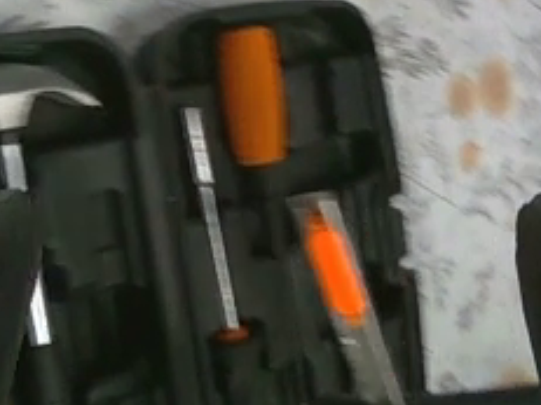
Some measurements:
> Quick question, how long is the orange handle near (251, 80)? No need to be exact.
0.06 m
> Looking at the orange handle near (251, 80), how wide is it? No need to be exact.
0.03 m
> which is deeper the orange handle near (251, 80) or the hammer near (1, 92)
The orange handle
